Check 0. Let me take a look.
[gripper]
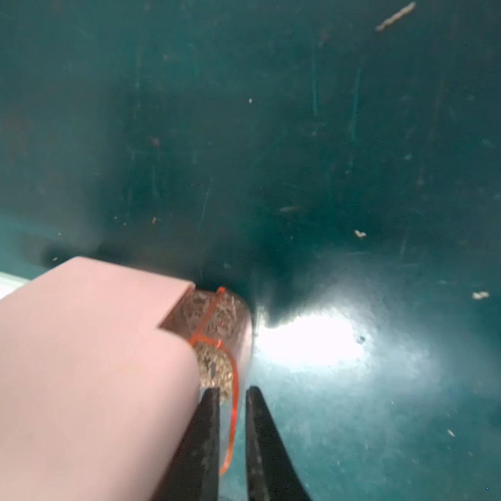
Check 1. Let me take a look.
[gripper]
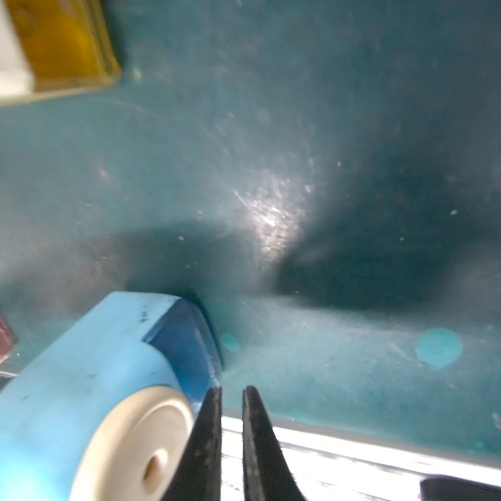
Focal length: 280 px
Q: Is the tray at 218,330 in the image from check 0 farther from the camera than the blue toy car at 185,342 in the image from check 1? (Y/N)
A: N
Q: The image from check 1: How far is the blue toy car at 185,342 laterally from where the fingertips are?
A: 1.6 centimeters left
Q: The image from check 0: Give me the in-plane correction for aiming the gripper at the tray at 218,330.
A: 0.1 centimeters left, then 2.2 centimeters up
